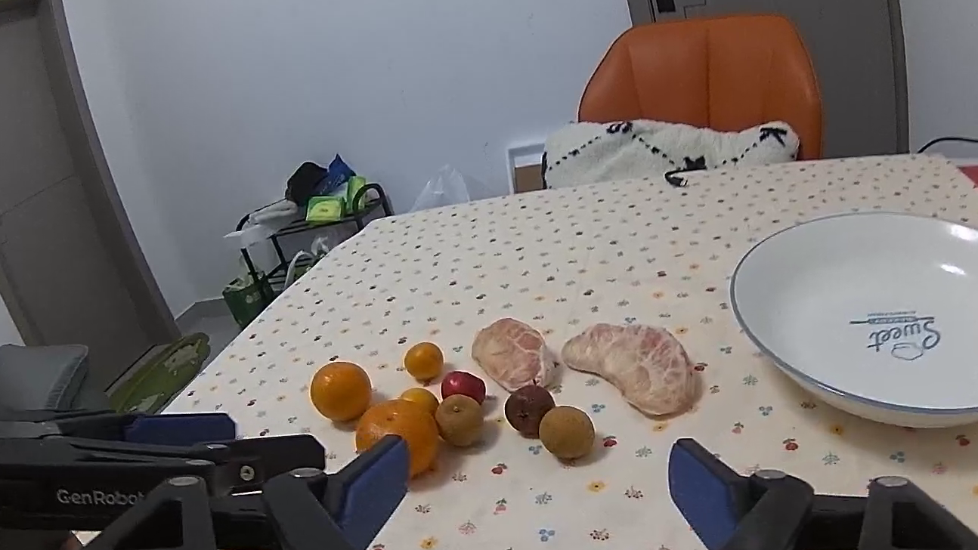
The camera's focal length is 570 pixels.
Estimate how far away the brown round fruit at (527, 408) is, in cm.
29.1
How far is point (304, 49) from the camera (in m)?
1.793
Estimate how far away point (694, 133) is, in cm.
90.3
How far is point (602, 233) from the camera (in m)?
0.497
